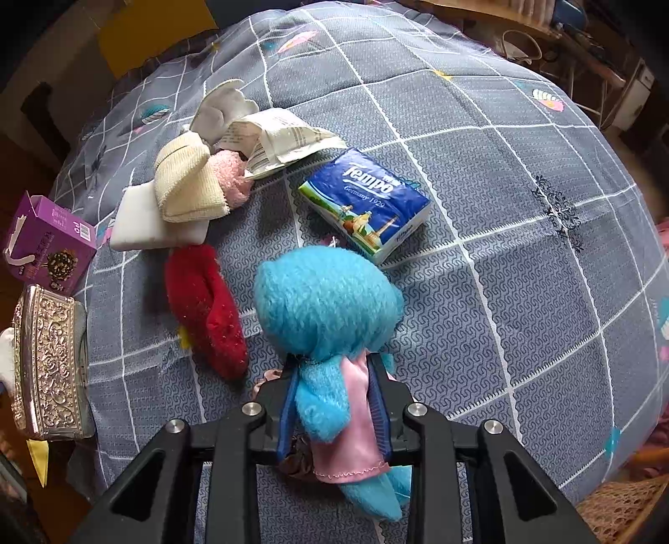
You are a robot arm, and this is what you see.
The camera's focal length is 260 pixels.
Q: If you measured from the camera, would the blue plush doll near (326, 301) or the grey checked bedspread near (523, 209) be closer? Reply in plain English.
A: The nearer one is the blue plush doll.
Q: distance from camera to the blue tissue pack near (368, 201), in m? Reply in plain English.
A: Looks like 0.151 m.
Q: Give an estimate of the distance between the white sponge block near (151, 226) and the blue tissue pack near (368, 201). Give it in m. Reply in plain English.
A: 0.159 m or so.
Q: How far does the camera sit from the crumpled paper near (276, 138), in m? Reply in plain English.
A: It's roughly 0.166 m from the lens.
